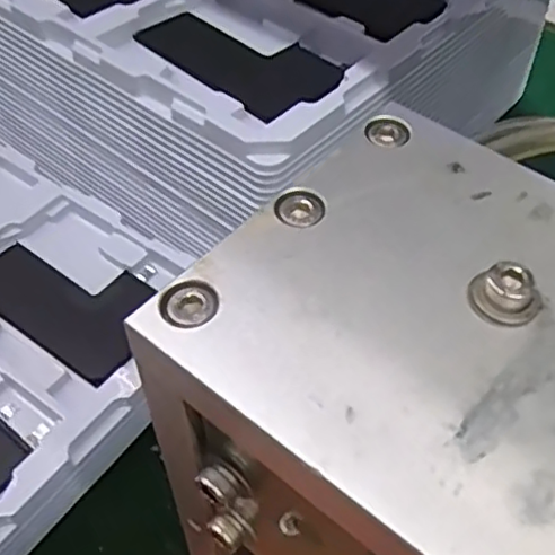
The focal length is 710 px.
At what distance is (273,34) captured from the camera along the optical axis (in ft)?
1.28

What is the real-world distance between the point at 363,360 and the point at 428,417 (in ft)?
0.04

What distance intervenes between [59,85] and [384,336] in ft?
1.13

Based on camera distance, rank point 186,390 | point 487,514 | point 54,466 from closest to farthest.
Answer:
point 487,514, point 186,390, point 54,466

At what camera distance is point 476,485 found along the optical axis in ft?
0.33

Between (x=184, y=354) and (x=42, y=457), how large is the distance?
0.806 feet

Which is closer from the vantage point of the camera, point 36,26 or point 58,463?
point 58,463

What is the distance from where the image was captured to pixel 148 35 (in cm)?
39.3

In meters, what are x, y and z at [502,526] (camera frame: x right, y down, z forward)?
(0.031, 0.034, 0.098)

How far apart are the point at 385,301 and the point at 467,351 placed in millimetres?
16

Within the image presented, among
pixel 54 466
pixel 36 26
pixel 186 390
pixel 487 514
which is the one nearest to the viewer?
pixel 487 514

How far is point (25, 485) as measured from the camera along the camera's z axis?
0.33 meters

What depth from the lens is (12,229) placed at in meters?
0.42

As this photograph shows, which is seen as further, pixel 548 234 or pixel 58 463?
pixel 58 463

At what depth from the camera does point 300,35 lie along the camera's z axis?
385 mm

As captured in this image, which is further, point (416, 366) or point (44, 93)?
point (44, 93)

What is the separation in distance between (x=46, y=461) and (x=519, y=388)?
271 mm

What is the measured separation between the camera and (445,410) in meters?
0.11

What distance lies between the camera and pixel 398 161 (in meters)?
0.14

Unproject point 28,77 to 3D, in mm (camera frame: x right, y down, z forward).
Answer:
(-148, -120, 429)

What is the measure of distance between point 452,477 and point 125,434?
0.930 feet

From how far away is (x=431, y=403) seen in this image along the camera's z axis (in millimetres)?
109

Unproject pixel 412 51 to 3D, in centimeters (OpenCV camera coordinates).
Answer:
(7.3, -12.2, 37.3)
